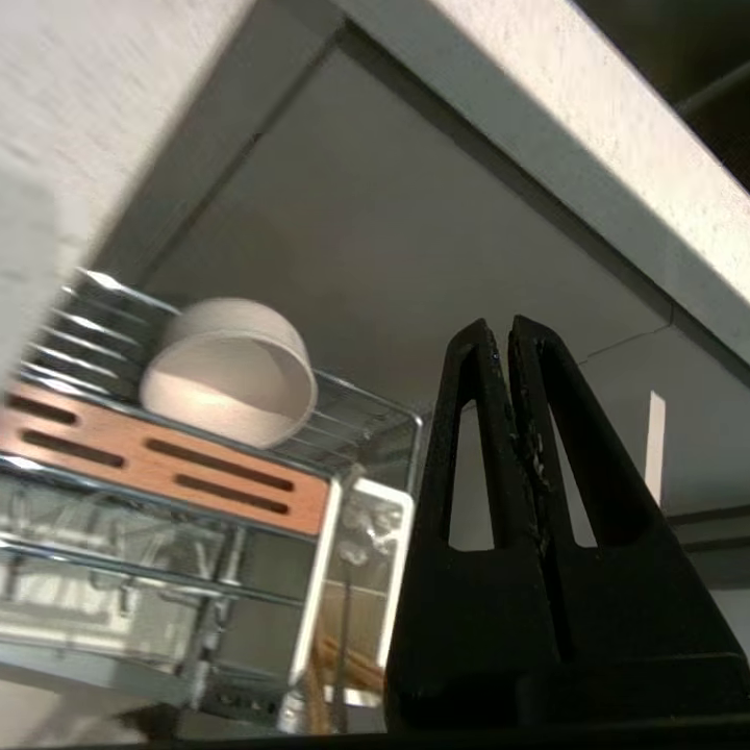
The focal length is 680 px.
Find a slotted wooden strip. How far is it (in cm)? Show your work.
Pixel: (108, 446)
Edge pixels: (147, 491), (166, 427)
Apparent size = sqrt((166 - 147)**2 + (491 - 427)**2) = 67 px
Physical size ~ 4.3 cm
Depth = focal length * physical size / apparent size = 680 * 4.3 / 67 = 43.6 cm
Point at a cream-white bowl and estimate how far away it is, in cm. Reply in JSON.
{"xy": [229, 378], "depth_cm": 49.1}
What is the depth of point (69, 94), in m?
0.21
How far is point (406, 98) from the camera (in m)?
0.39
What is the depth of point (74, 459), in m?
0.42
